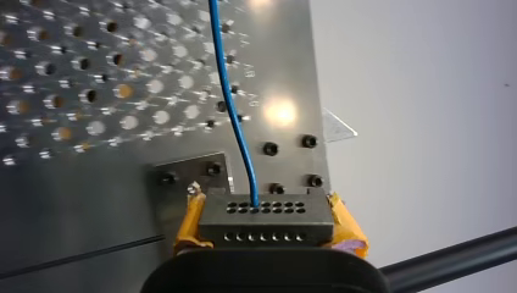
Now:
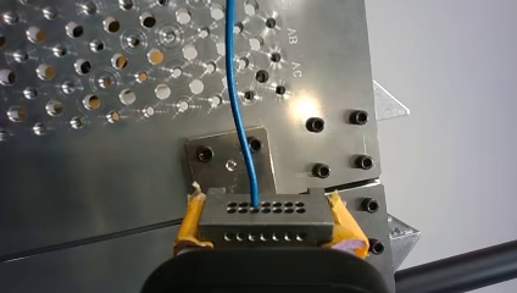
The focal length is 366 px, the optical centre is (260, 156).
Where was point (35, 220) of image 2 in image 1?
[10, 244]
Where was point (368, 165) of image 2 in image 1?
[319, 183]
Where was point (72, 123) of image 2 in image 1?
[42, 154]
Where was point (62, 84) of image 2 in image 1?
[33, 118]
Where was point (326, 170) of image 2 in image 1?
[280, 189]
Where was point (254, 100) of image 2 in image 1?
[215, 128]
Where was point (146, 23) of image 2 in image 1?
[116, 61]
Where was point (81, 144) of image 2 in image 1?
[52, 173]
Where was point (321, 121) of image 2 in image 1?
[275, 145]
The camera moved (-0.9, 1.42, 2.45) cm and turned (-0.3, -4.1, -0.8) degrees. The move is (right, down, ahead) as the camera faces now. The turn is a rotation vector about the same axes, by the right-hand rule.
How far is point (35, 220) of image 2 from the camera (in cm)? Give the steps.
Match in image 1: (10, 244)
Lens distortion: small
With the camera's turn undone = (10, 244) rotated by (0.3, 4.1, 0.8) degrees = (46, 235)
Parallax in y = 235 − 220 = 15 px
Pixels from centre = 235 − 156 = 79 px
Depth = (focal length × move down − pixels from centre × move ahead) ÷ parallax = (366 × 1.42 − 79 × 2.45) ÷ 15 = (519.72 − 193.55) ÷ 15 = 326.17 ÷ 15 = 21.7 cm
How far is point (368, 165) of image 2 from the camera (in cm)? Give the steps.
Match in image 1: (319, 183)
Lens distortion: small
With the camera's turn undone = (319, 183) rotated by (0.3, 4.1, 0.8) degrees = (346, 182)
Parallax in x = 346 − 368 = -22 px
Pixels from centre = 346 − 260 = 86 px
Depth = (focal length × move right − pixels from centre × move ahead) ÷ parallax = (366 × (-0.9) − 86 × 2.45) ÷ (-22) = (-329.4 − 210.7) ÷ (-22) = -540.1 ÷ (-22) = 24.6 cm
